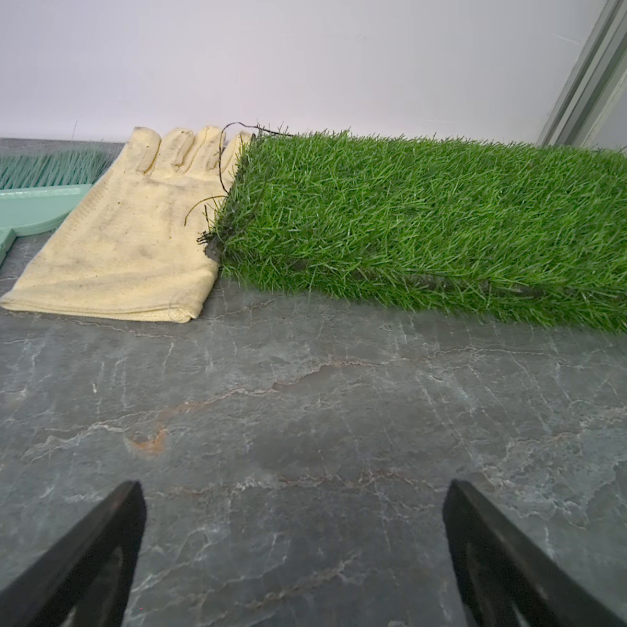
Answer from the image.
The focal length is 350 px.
- fingertip-to-teal brush @ column 15, row 197 distance: 37 cm
- end effector lateral offset to the beige cloth @ column 123, row 264: 12 cm left
